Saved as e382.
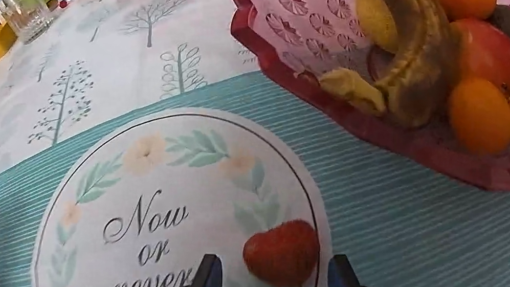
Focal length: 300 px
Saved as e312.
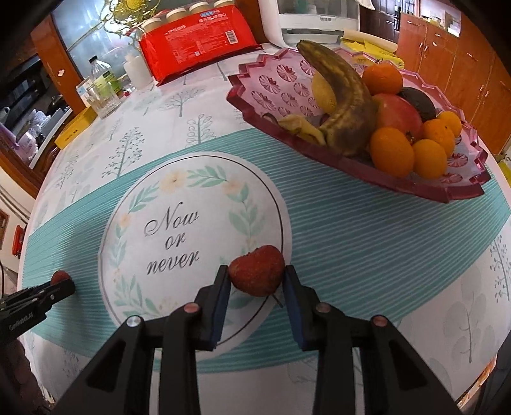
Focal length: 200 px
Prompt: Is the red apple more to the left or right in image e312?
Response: Right.

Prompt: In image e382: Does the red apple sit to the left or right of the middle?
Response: Right.

